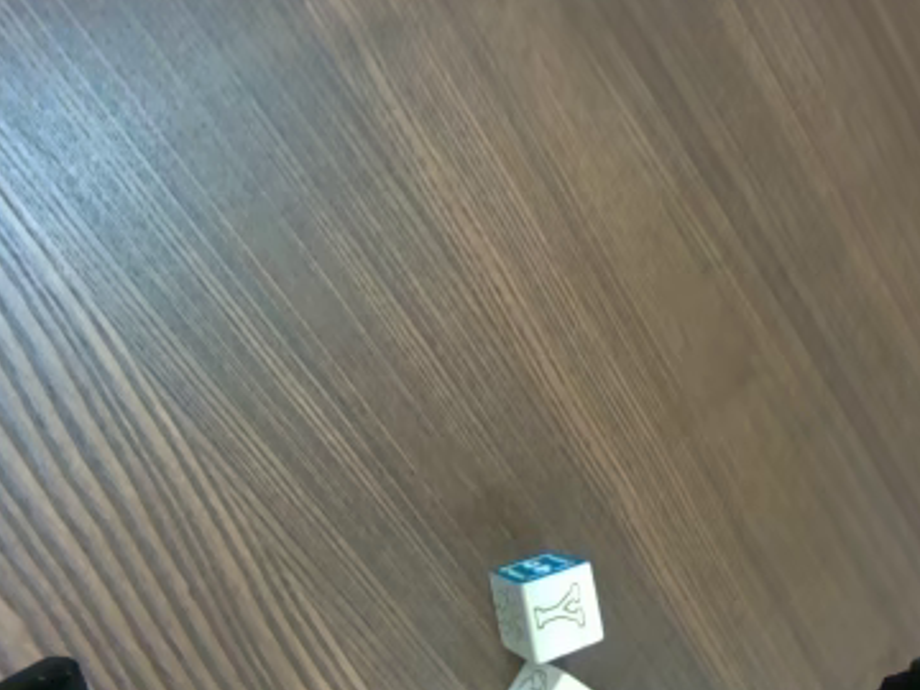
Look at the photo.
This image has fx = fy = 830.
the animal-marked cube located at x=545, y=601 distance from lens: 30 centimeters
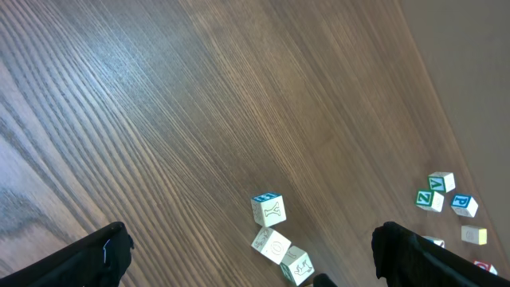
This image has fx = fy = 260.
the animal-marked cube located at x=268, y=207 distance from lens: 30 centimeters
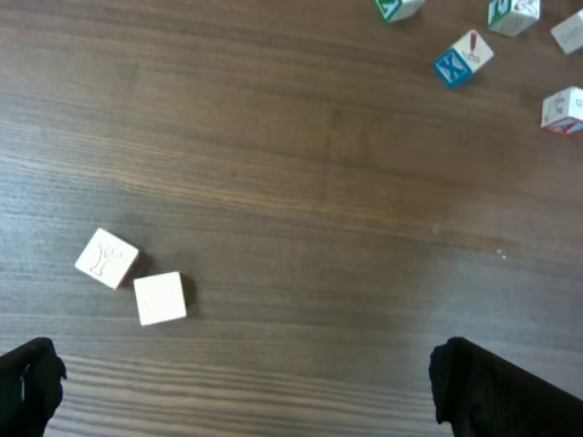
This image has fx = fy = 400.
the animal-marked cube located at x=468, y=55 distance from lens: 33 centimeters
